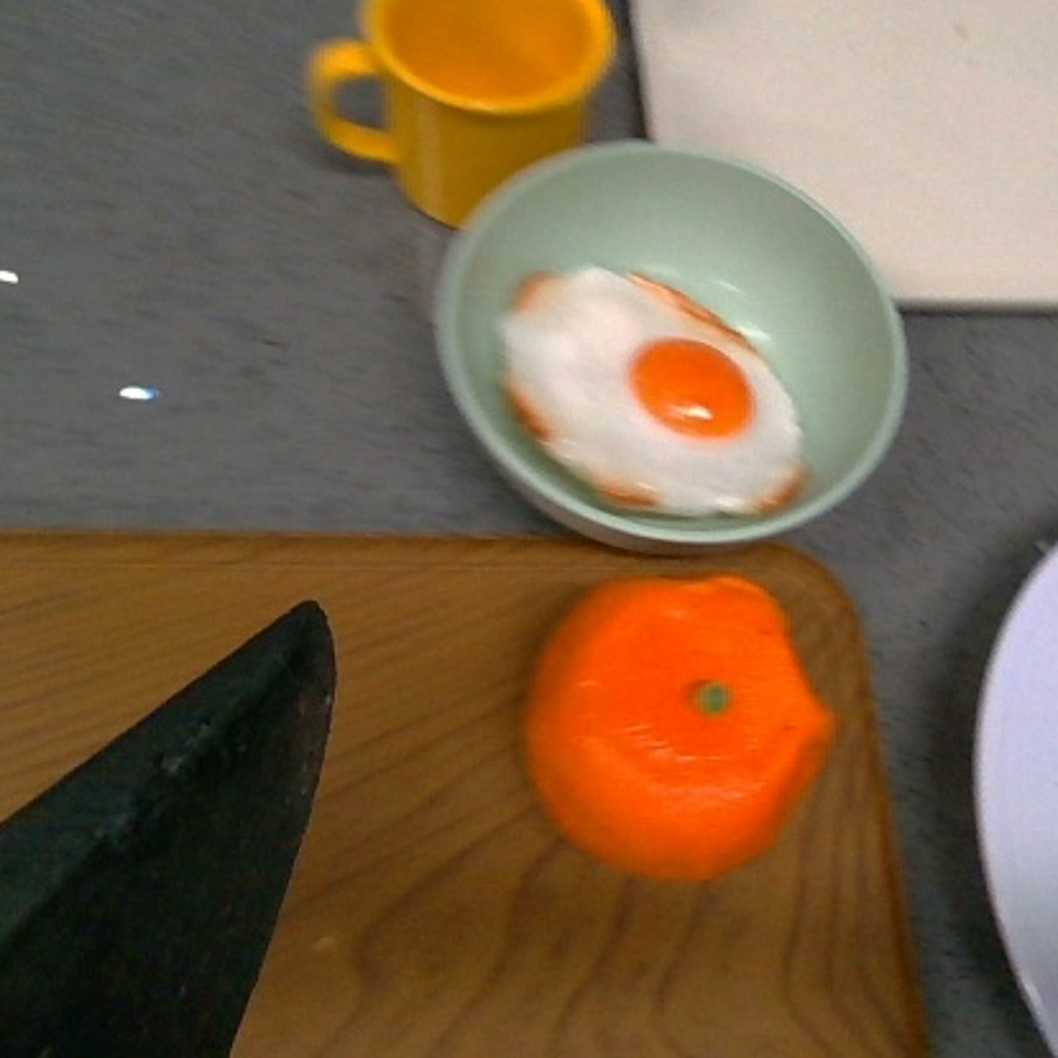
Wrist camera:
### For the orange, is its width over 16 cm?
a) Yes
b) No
b)

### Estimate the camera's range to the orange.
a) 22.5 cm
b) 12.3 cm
a)

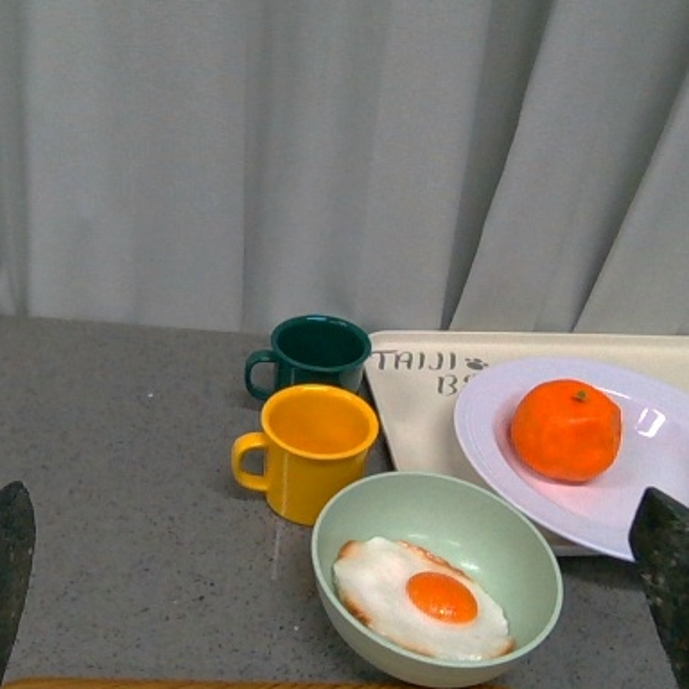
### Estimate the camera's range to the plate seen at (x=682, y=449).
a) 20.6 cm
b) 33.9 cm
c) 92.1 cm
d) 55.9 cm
d)

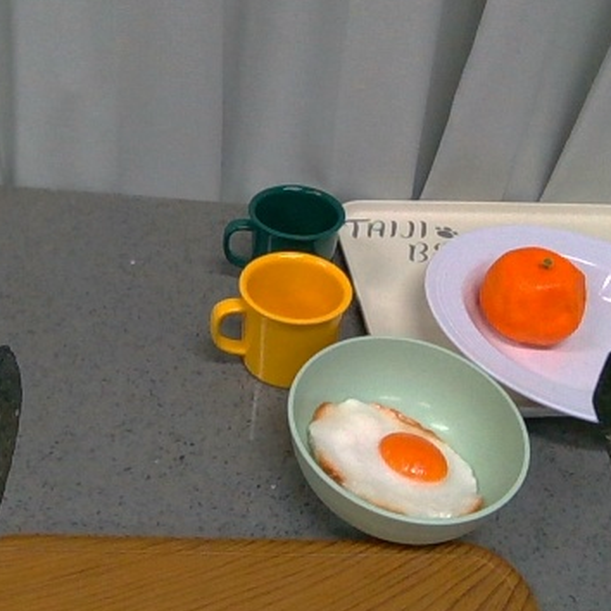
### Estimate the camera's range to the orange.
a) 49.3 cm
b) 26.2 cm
a)

